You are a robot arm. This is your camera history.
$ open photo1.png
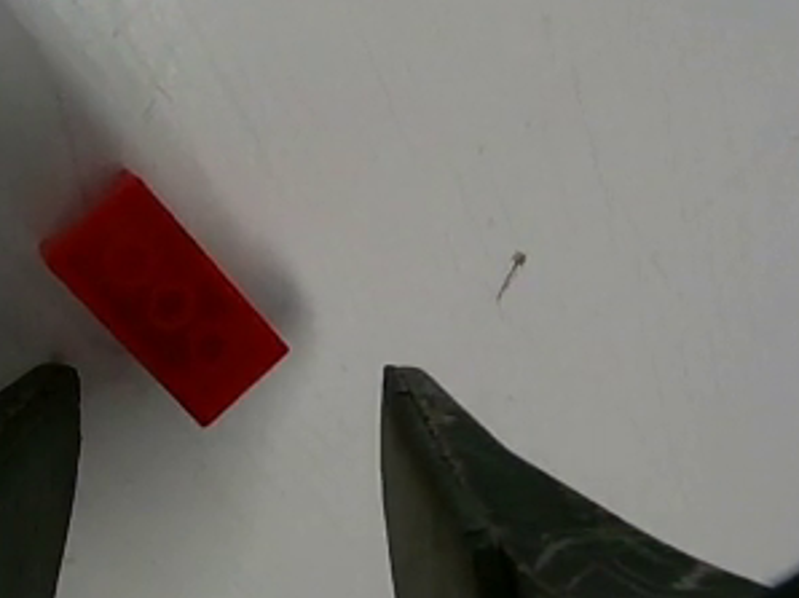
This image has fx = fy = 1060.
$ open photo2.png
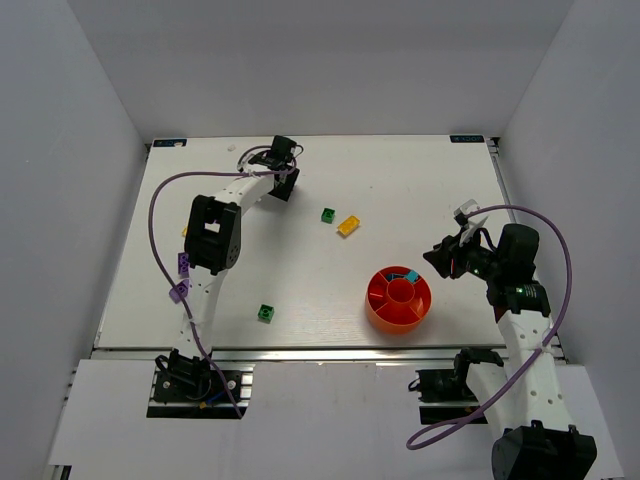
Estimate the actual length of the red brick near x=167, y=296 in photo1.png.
around 3.5 cm
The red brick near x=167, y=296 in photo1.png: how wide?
around 1.6 cm
